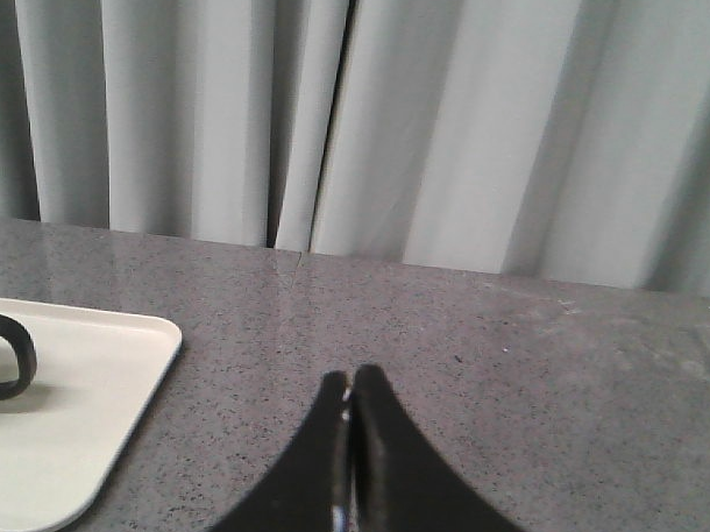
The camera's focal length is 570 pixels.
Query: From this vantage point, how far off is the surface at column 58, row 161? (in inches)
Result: It's about 26.2in away.
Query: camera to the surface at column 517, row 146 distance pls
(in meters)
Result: Roughly 0.630m from the viewpoint.
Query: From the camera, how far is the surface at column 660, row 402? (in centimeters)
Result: Maybe 49.9cm.
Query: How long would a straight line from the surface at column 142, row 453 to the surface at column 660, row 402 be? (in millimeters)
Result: Best guess: 418mm.
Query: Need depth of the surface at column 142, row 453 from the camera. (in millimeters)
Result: 382mm.
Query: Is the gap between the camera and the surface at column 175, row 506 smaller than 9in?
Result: Nope
